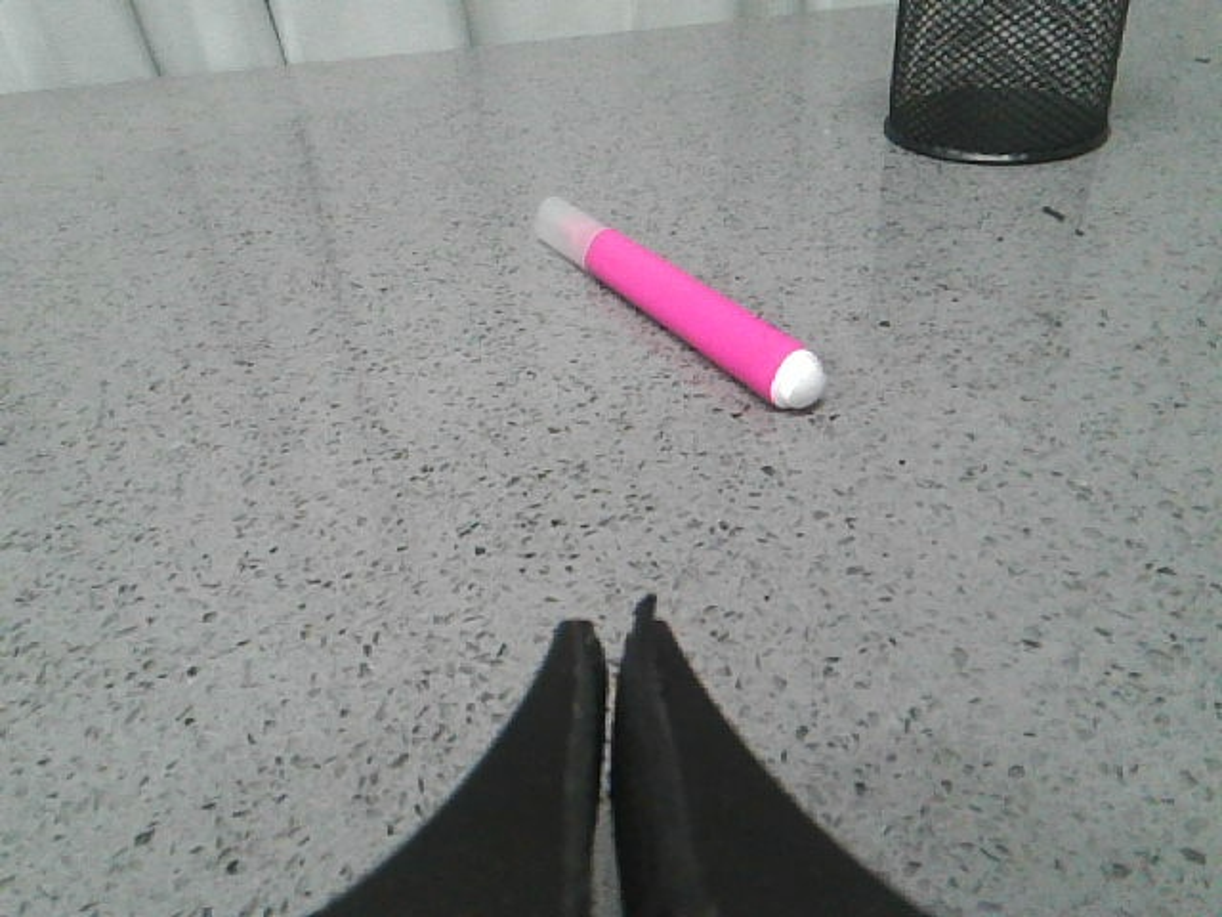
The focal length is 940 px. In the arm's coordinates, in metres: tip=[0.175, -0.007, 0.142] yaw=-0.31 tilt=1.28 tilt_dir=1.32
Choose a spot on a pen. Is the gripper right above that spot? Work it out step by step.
Pen: pixel (678, 308)
Going straight down, the gripper lands at: (646, 861)
Offset right in the picture ≈ 0.014 m
Offset up in the picture ≈ 0.150 m
Picture right, in the arm's axes = (cos(yaw), sin(yaw)) = (cos(-0.31), sin(-0.31)) = (0.952, -0.305)
Picture up, in the arm's axes = (-sin(yaw), cos(yaw)) = (0.305, 0.952)
Move = offset right · picture right + offset up · picture up = 0.014 · (0.952, -0.305) + 0.150 · (0.305, 0.952) = (0.059, 0.139) m
Target = tip + move = (0.175, -0.007) + (0.059, 0.139) = (0.234, 0.132) m
Distance to move = √(0.059² + 0.139²) = 0.151 m
Lined up (within 0.02 m)? 0.151 ≥ 0.02, so no
